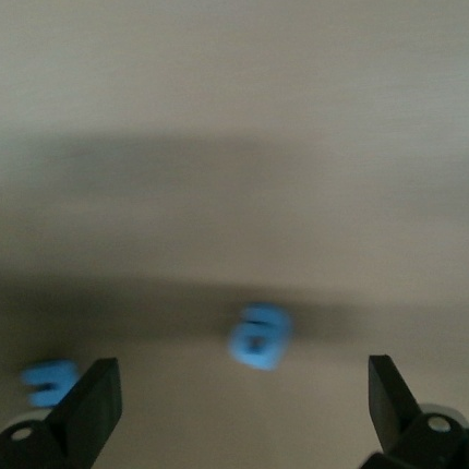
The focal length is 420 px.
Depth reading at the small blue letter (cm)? approx. 22.5 cm
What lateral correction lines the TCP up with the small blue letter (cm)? 0.4 cm right
